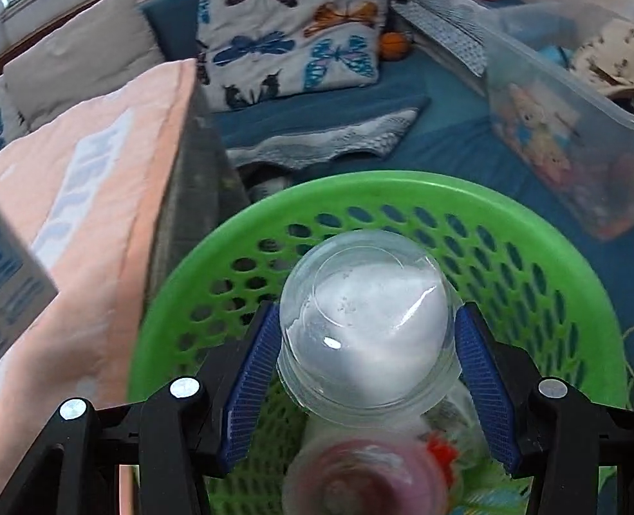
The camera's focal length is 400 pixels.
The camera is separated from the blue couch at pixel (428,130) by 78.4 centimeters.
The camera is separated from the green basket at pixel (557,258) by 19.6 centimeters.
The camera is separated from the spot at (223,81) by 106.3 centimeters.
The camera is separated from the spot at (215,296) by 26.7 centimeters.
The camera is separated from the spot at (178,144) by 38.7 centimeters.
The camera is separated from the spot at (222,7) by 99.1 centimeters.
